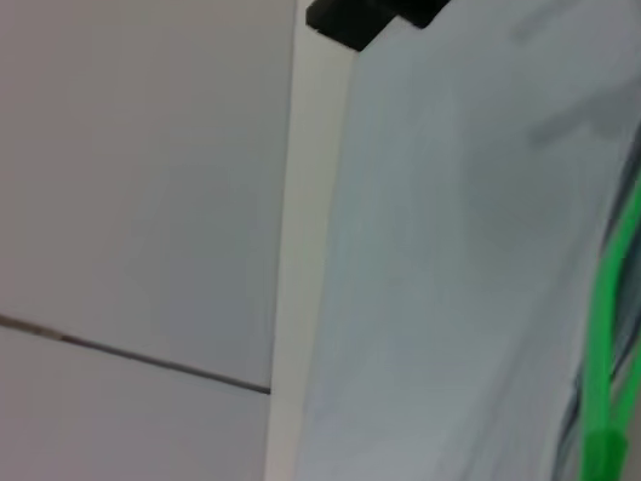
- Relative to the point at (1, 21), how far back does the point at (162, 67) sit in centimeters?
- About 7.0 cm.
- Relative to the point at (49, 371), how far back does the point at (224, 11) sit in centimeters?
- About 16.7 cm.
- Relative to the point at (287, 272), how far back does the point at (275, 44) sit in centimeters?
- About 7.6 cm.
